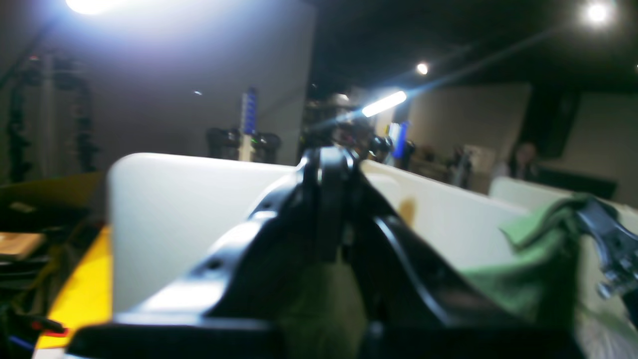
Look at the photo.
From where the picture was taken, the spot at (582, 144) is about 349.7 centimeters away.
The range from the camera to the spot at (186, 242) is 60.5 centimeters.
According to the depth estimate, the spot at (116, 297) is 58.8 centimeters from the camera.
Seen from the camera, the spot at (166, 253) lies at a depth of 59.8 centimeters.
